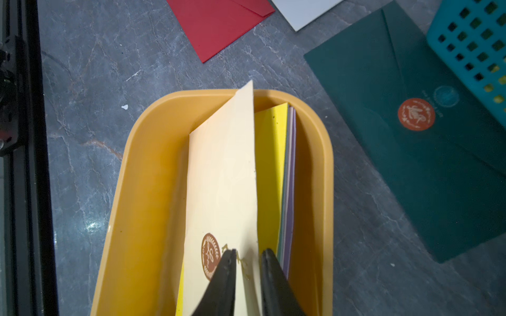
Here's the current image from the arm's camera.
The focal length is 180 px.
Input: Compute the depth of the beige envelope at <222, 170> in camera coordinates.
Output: About 143 mm.
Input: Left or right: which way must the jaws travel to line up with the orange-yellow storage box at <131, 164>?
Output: Left.
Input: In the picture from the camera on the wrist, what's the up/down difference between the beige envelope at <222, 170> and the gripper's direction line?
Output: Up: 15 mm.
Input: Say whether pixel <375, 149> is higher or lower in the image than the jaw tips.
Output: Higher.
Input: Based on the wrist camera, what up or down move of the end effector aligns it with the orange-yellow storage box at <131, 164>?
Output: Up: 14 mm.
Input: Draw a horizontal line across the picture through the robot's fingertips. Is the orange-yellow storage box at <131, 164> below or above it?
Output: Above.
